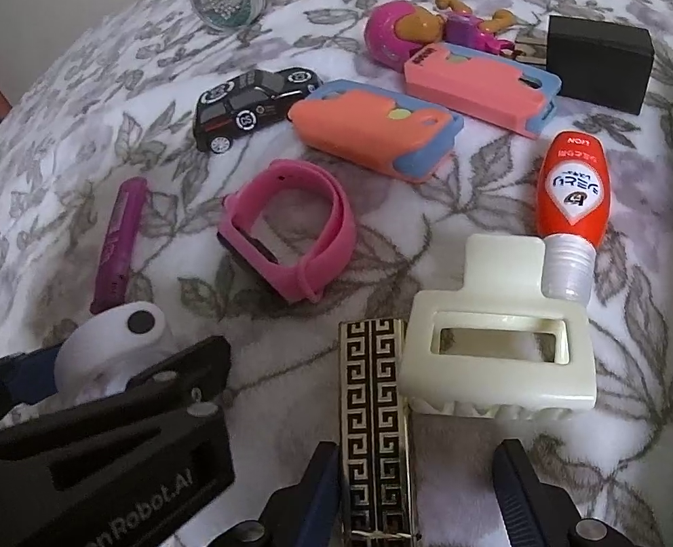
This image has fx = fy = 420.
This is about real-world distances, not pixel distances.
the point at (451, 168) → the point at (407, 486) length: 0.125 metres
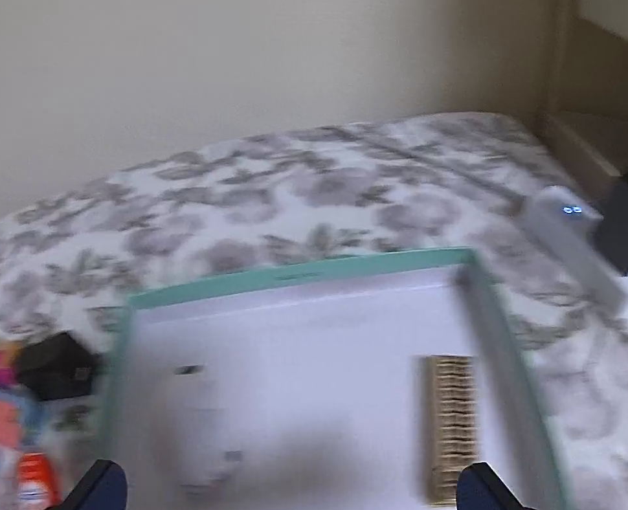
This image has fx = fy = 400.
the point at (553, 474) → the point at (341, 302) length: 0.164 metres
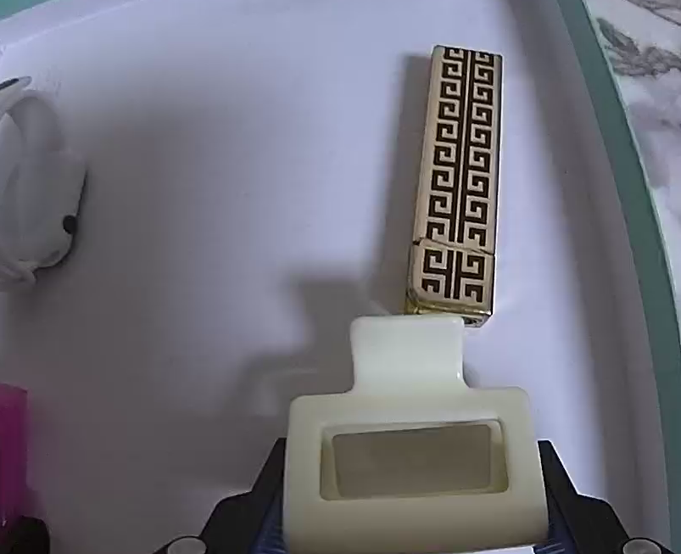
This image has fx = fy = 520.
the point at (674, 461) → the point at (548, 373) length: 0.041 metres
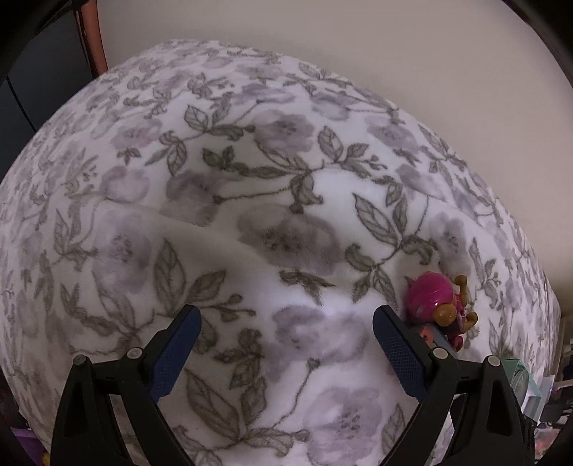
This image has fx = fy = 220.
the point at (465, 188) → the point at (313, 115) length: 0.221 metres
